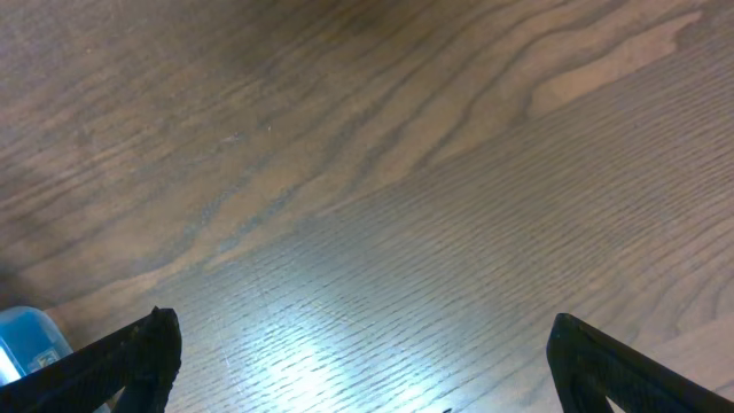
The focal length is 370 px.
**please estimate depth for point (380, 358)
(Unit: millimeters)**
It's roughly 243 mm from the lens.

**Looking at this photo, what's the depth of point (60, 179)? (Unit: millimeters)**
Around 219 mm.

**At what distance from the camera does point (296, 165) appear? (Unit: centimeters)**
Approximately 22.6 cm.

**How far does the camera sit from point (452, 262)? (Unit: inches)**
9.4 in.

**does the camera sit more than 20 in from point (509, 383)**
no

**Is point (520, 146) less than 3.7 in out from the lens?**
no

